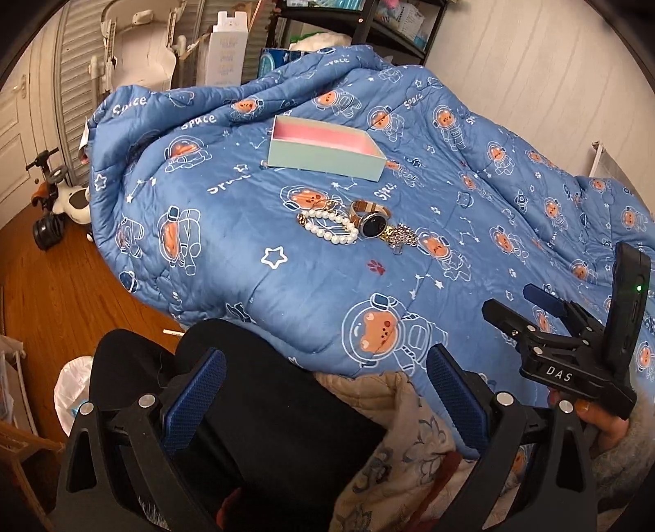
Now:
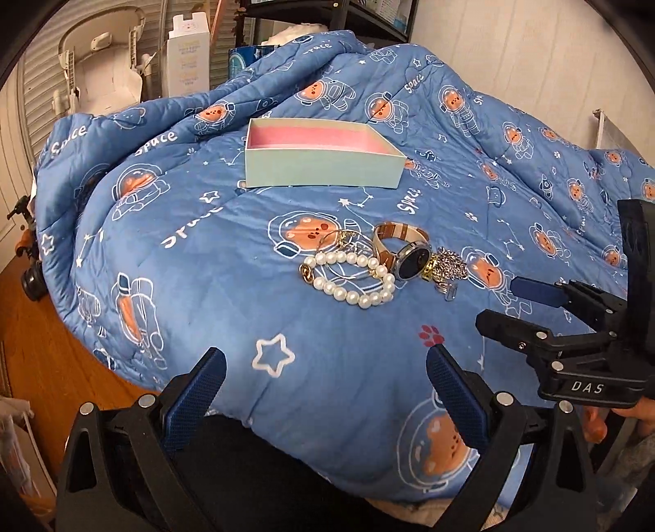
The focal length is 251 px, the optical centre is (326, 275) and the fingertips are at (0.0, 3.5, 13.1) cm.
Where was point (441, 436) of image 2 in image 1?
[374, 324]
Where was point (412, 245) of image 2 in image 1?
[372, 213]
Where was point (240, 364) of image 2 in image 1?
[253, 260]
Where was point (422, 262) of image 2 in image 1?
[382, 229]
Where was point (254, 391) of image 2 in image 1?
[258, 276]
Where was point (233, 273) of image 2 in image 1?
[256, 212]
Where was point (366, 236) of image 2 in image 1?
[345, 206]
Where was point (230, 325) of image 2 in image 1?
[250, 240]
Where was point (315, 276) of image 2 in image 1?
[306, 222]
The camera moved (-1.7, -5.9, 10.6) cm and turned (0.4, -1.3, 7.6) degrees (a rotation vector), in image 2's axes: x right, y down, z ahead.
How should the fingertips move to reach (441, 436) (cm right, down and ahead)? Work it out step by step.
Match in image 1: (374, 324)
Lens distortion: too large to triangulate
Estimated depth ~ 12.2 cm
Right of the camera ~ 7.2 cm
Down from the camera ~ 10.1 cm
Offset = (right, down, depth) - fingertips = (7.2, 10.1, 12.2) - (0.0, 3.5, 13.1) = (7.2, 6.6, -0.9) cm
Between the fingers? no
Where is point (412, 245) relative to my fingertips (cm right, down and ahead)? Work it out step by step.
Match in image 1: (372, 213)
Lens distortion: small
Corrected for the turn = (372, 213) rotated by (-0.4, 1.3, -7.6) degrees = (369, 209)
Shift in x = 369 - 412 = -43 px
Pixels from centre = 369 - 326 = 43 px
Depth = (focal length * move right - pixels from centre * move ahead) / shift = (251 * (-1.7) - 43 * 10.6) / (-43) = (-426.7 - 455.8) / (-43) = -882.5 / (-43) = 20.5 cm
Right of the camera ~ 7.3 cm
Down from the camera ~ -2.6 cm
Offset = (right, down, depth) - fingertips = (7.3, -2.6, 20.5) - (0.0, 3.5, 13.1) = (7.3, -6.1, 7.4) cm
Between the fingers? no
